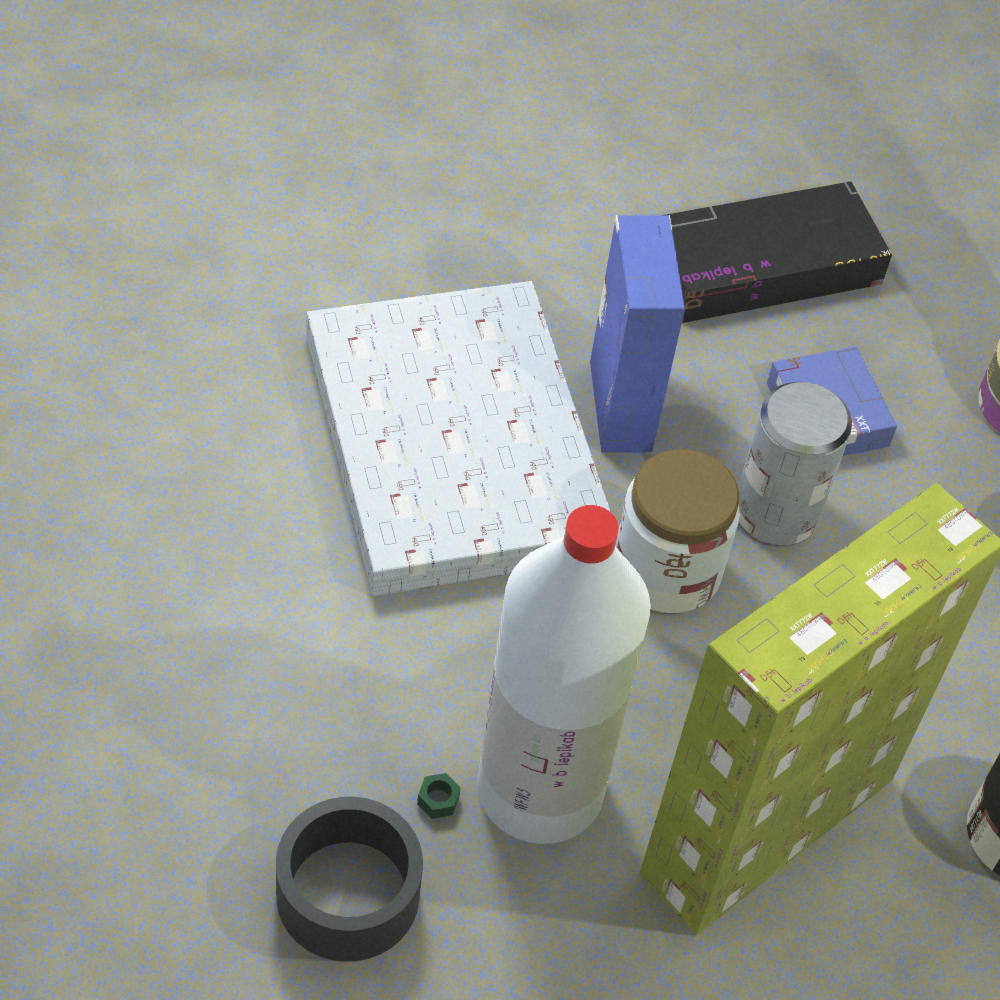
range to the jar at (679, 527): 1.46 m
the nut at (443, 785) depth (from camera): 1.44 m
lens-to-box at (776, 250) distance: 1.71 m
viewer distance to the spot at (136, 265): 1.70 m
camera range to the spot at (627, 545): 1.51 m
the spot at (638, 432) z-depth: 1.61 m
